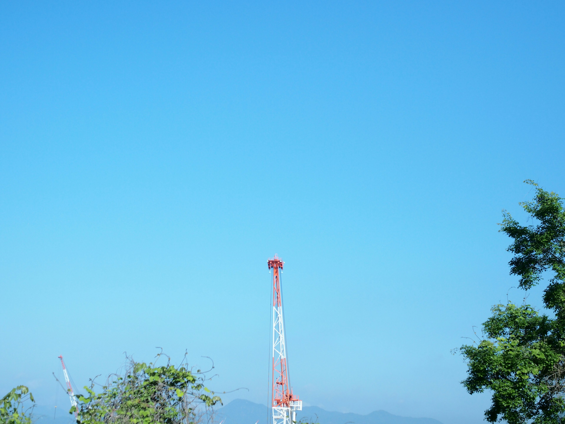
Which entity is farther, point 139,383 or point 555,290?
point 555,290

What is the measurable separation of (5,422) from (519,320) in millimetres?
17592

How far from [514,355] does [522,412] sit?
86.4 inches

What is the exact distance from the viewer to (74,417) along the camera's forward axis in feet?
33.0

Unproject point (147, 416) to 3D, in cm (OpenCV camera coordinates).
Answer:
(-234, 354, 889)

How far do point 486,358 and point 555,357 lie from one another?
7.58 ft

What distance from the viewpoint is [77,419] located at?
9.18 m

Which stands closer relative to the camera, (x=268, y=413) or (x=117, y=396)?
(x=117, y=396)

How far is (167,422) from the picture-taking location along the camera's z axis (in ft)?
30.5

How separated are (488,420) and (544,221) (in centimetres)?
804

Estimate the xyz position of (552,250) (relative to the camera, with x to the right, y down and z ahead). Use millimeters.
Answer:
(10541, 1485, 20078)

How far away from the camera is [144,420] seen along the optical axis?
8766 mm

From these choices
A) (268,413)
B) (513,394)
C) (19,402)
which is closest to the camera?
(19,402)

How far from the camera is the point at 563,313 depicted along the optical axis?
62.3 feet

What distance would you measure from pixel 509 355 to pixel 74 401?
14.4 m

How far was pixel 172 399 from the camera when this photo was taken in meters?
9.45

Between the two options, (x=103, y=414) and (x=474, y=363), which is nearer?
(x=103, y=414)

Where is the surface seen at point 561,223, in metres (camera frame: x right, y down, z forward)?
(10.83, 0.47, 19.97)

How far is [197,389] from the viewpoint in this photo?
948 cm

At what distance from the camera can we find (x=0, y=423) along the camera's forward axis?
28.4 feet

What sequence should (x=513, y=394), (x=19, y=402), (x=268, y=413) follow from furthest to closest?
(x=268, y=413)
(x=513, y=394)
(x=19, y=402)

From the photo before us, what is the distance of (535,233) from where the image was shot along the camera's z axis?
68.1 feet

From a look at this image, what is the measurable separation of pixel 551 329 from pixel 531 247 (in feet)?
10.6
